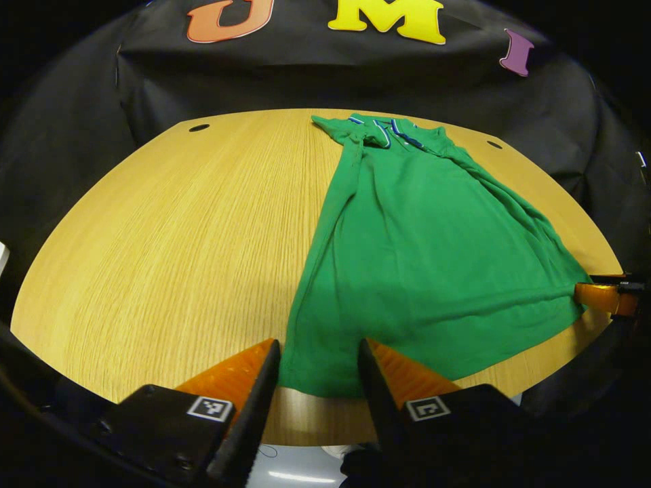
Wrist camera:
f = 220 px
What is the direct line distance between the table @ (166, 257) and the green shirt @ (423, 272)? 22.0 cm.
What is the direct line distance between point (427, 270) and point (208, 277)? 17.2 cm.
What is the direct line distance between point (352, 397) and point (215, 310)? 11.1 cm.
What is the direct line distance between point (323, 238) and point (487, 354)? 17.1 cm.
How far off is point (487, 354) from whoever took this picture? 10.7 cm.
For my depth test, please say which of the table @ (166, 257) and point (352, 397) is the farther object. The table @ (166, 257).
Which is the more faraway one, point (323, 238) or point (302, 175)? Point (302, 175).
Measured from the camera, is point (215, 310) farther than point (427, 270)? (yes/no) No.
